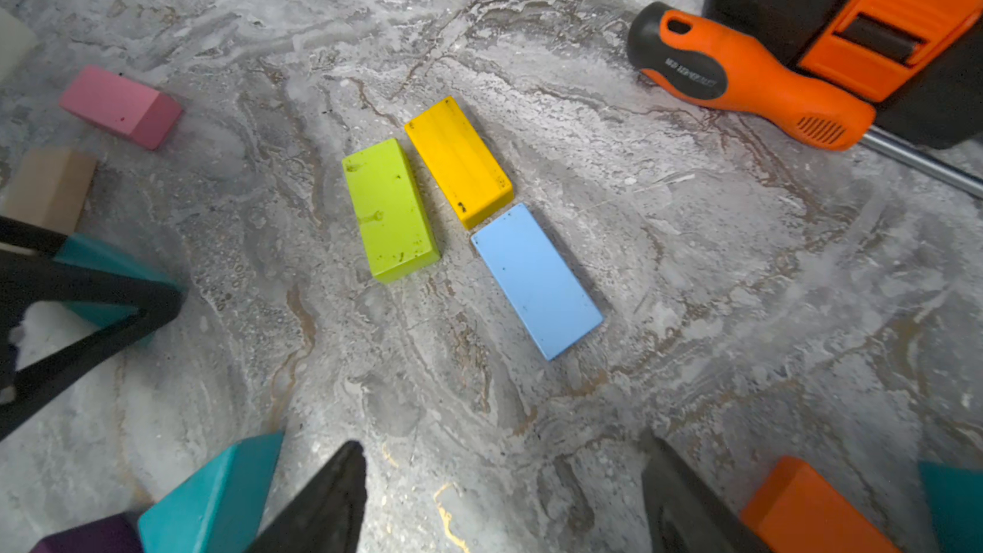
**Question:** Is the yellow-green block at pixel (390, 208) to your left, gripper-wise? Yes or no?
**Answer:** Yes.

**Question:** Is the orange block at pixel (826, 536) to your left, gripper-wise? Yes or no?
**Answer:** No.

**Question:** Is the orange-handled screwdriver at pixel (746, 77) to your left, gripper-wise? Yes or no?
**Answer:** No.

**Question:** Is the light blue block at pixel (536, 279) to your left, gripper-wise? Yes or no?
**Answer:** No.

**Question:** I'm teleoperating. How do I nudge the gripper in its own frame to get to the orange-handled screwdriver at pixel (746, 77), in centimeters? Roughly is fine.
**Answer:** Right 11 centimeters, up 7 centimeters, forward 13 centimeters.

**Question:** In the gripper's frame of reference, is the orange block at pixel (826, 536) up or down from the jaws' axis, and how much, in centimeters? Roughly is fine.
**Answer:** Down 5 centimeters.

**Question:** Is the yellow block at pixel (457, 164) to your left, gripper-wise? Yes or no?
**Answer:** Yes.

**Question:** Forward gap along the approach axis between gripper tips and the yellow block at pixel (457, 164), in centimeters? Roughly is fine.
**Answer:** About 12 centimeters.

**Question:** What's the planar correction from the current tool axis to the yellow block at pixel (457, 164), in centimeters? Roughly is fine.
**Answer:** Left 3 centimeters, up 3 centimeters.

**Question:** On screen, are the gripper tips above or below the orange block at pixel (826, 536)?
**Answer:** Above.

